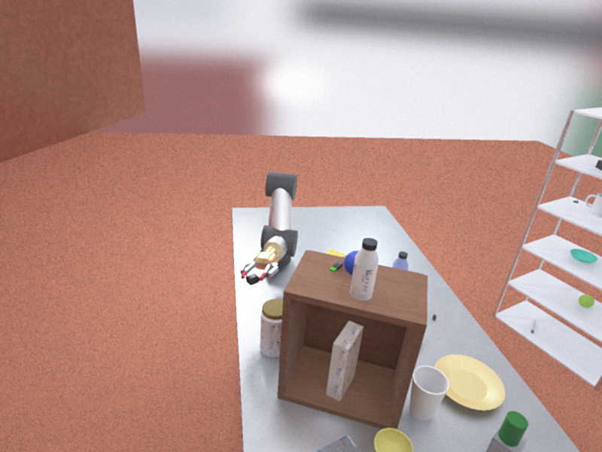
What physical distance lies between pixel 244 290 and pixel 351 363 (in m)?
0.51

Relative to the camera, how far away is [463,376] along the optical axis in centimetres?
107.8

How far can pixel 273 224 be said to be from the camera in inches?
53.15

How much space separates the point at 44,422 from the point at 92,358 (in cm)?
34.1

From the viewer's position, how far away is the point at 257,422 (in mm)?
921

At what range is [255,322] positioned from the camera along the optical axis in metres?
1.21

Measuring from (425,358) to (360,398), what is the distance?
25.8cm

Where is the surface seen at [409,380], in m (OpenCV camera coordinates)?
(0.227, 0.323, 0.839)

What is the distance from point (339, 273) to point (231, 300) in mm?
1570

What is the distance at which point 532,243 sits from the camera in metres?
2.19

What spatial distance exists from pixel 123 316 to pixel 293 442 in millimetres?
1598

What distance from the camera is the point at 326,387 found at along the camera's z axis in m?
1.00

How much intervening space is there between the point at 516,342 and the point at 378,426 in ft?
5.37

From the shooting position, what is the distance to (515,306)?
2.47 m

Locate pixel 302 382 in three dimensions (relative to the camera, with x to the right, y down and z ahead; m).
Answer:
(0.005, 0.393, 1.010)

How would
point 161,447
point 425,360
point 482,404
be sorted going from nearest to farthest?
point 482,404 < point 425,360 < point 161,447

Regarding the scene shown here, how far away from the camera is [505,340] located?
7.256ft

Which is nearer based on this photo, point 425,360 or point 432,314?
point 425,360

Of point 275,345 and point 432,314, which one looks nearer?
point 275,345

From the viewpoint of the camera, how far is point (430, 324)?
1.26 m

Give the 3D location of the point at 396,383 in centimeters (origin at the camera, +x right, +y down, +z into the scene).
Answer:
(23.0, 37.7, 96.4)

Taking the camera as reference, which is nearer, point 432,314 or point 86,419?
point 432,314

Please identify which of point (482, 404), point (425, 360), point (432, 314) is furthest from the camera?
point (432, 314)
